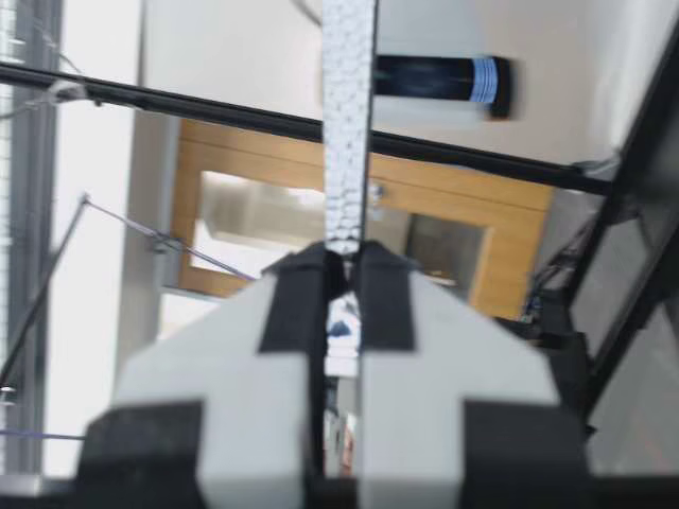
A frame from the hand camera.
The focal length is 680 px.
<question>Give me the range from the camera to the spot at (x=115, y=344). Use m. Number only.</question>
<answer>3.68</answer>
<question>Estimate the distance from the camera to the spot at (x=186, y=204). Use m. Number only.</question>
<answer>4.03</answer>
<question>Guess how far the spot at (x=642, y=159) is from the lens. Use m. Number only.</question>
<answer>0.72</answer>
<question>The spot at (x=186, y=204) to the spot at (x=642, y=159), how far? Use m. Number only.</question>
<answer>3.54</answer>
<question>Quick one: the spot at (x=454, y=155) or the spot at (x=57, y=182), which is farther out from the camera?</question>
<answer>spot at (x=57, y=182)</answer>
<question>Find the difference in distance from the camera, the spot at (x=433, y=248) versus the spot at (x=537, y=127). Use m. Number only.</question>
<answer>3.32</answer>
